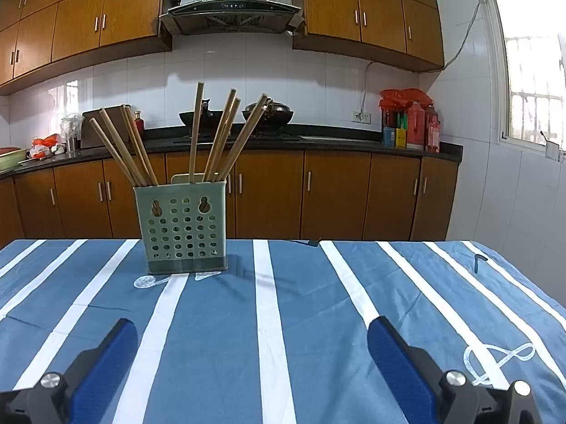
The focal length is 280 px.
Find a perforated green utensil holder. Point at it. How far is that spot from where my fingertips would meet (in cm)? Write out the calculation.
Where the fingertips would meet: pixel (255, 321), depth ~ 12.9 cm
Perforated green utensil holder: pixel (182, 221), depth ~ 39.9 cm
Ahead = object depth - fingertip depth = 39.9 - 12.9 = 27.0 cm
Right of the fingertips ~ -10.4 cm
Down from the fingertips ~ -7.0 cm
Distance = sqrt(ahead**2 + right**2 + down**2) = sqrt(27.0**2 + (-10.4)**2 + (-7.0)**2) = 29.8 cm
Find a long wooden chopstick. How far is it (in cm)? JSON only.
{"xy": [253, 119], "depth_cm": 31.7}
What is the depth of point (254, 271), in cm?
44.4
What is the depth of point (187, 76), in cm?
172.5
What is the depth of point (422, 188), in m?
1.575
